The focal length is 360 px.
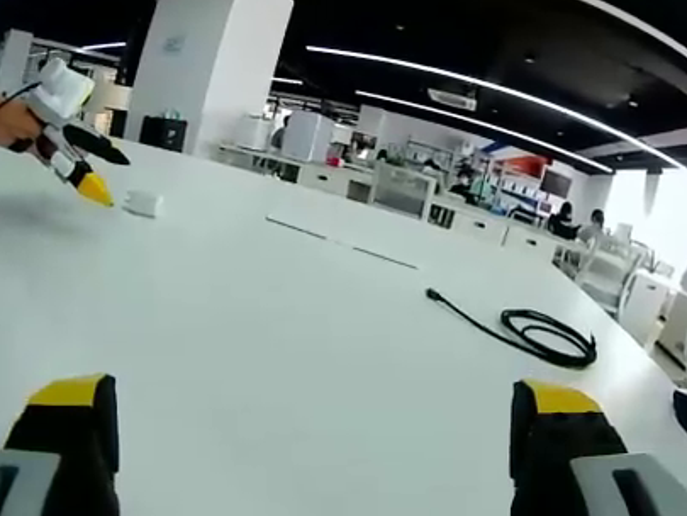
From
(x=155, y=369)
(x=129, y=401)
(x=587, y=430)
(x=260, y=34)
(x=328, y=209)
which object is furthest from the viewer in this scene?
(x=260, y=34)

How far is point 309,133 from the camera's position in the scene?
8.709 ft

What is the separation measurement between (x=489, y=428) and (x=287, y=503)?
15.8 centimetres

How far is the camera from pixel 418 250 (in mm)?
732

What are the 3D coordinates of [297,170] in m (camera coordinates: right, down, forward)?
(-0.362, -0.698, 2.800)

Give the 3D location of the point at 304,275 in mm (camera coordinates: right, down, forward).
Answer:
(-47, 22, 435)

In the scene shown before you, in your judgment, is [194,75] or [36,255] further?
[194,75]

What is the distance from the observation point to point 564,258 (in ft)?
7.981

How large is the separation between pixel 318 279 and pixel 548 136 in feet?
20.573

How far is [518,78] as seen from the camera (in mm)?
4156

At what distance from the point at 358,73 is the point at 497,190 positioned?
2.902 metres

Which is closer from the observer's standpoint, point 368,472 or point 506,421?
point 368,472

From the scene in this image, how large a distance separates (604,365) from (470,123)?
222.61 inches

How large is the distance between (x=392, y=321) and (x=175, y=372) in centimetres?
23.2

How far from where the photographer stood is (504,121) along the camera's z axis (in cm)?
520.4

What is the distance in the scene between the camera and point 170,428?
15.8 centimetres

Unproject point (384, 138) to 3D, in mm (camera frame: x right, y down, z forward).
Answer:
(678, -1912, 5550)

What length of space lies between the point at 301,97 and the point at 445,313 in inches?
219.30

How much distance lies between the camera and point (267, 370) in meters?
0.236

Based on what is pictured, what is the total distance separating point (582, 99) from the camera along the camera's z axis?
3847 mm

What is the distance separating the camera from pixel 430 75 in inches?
194.38

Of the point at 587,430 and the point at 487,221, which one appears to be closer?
the point at 587,430

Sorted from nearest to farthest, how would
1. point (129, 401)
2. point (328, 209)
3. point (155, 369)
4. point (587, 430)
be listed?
point (587, 430) → point (129, 401) → point (155, 369) → point (328, 209)
